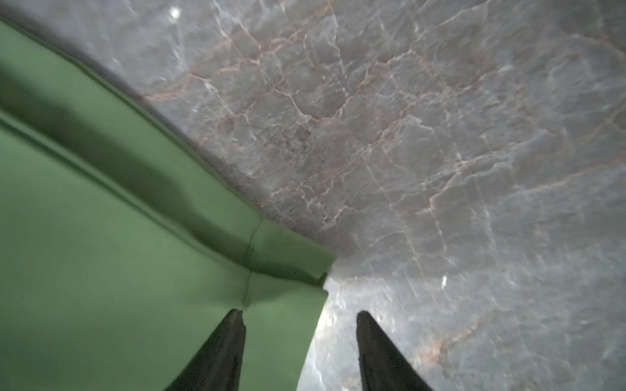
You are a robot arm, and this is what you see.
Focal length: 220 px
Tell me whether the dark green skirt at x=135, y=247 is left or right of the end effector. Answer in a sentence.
I'd say left.

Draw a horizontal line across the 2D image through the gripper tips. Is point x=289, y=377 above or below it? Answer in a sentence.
Point x=289, y=377 appears below the gripper tips in the 2D image.

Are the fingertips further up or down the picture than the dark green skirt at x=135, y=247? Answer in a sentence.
The fingertips are further down in the picture.

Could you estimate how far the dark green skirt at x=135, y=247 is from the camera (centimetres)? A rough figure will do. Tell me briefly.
Close to 11 centimetres.

